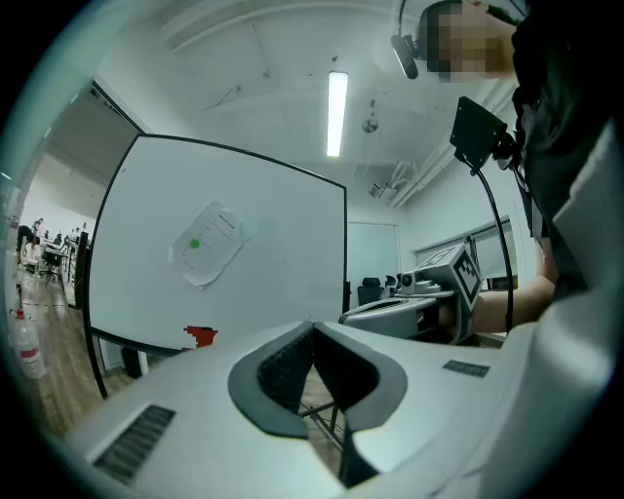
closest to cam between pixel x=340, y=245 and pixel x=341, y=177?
pixel x=340, y=245

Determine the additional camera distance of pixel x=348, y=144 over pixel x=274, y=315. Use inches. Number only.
74.3

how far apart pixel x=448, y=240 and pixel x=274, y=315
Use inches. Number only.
130.0

